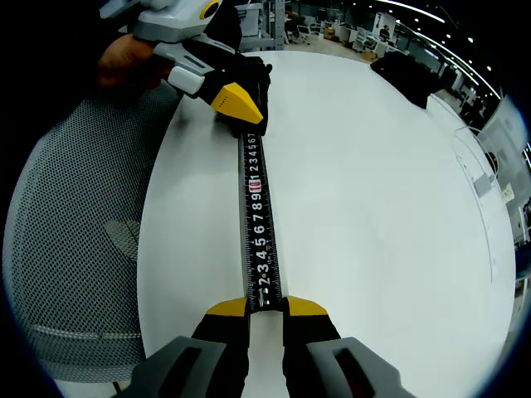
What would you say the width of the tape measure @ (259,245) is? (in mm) 24 millimetres
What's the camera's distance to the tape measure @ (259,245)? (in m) 0.125 metres
